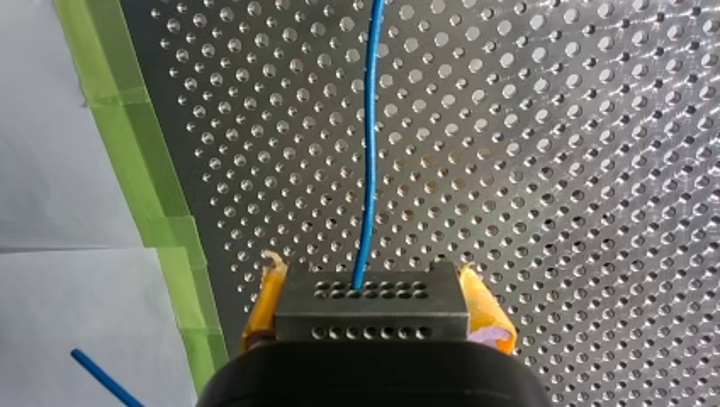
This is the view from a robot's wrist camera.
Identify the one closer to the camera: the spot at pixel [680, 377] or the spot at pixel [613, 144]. The spot at pixel [613, 144].
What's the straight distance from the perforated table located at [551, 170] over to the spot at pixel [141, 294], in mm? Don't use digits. Three hundred fifty-five millimetres.
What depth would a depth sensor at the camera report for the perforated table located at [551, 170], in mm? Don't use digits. Three hundred sixty millimetres.
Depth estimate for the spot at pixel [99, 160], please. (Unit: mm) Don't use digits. Four hundred five millimetres.
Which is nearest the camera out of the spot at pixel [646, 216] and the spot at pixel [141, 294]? The spot at pixel [646, 216].
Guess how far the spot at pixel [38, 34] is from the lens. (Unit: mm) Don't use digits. Three hundred seventy-two millimetres.
